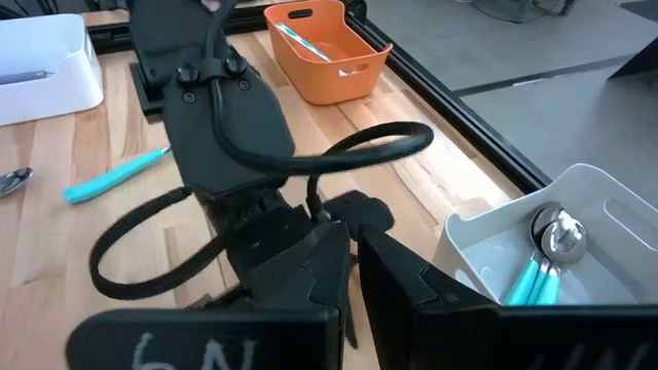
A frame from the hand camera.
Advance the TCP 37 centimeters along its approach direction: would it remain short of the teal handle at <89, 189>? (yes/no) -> no
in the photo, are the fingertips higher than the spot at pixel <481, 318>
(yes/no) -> yes
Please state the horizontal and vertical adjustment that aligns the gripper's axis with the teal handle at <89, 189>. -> 26.7 centimeters to the left, 7.8 centimeters down
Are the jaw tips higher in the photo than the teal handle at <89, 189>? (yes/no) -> no
